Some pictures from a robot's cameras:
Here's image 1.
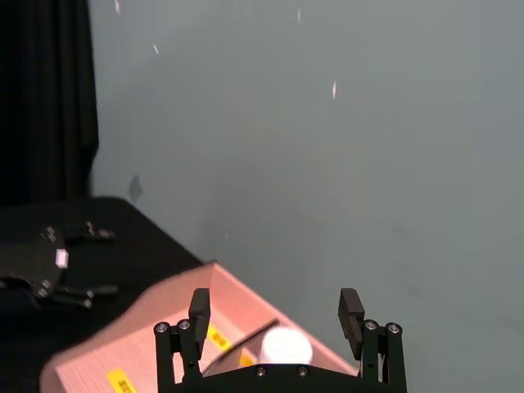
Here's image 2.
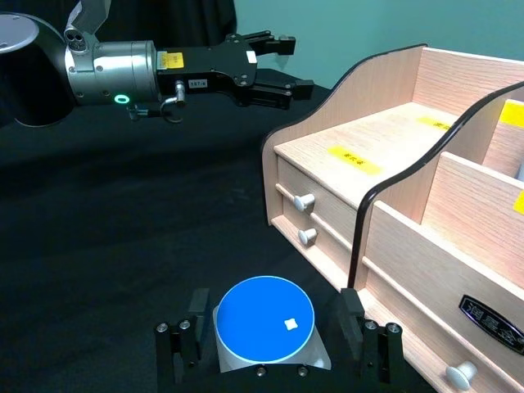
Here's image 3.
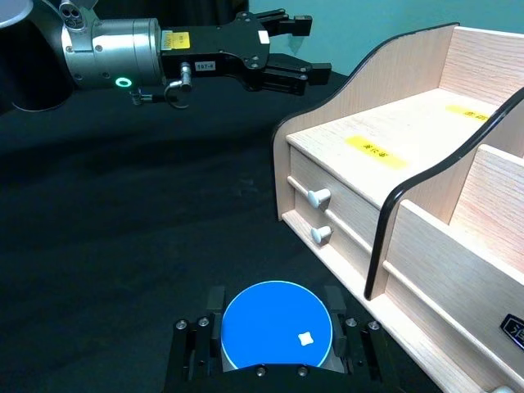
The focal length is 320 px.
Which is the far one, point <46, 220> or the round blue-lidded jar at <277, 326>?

Point <46, 220>

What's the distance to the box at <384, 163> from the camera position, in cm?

Roughly 21.0 cm

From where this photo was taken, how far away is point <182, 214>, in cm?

Roughly 31.5 cm

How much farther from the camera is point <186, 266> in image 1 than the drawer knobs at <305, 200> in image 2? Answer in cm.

36.9 cm

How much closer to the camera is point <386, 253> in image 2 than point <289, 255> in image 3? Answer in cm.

6.7 cm

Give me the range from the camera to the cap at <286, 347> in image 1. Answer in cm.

Roughly 21.5 cm

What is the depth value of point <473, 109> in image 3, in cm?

Roughly 26.3 cm

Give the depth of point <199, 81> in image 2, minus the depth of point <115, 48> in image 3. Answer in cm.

4.4 cm

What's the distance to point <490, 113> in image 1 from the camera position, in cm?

Roughly 30.3 cm

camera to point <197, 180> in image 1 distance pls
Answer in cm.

Roughly 62.7 cm

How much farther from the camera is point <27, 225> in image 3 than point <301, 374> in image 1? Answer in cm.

21.5 cm

